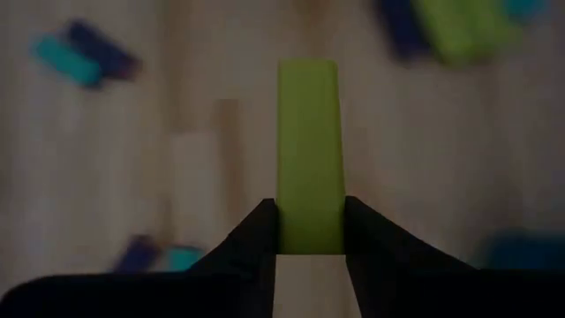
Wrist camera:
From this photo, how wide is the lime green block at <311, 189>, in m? Roughly 0.022 metres.
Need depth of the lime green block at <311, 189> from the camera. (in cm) Somewhere near 9.7 centimetres.
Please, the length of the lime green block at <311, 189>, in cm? I make the lime green block at <311, 189> about 7.0 centimetres.
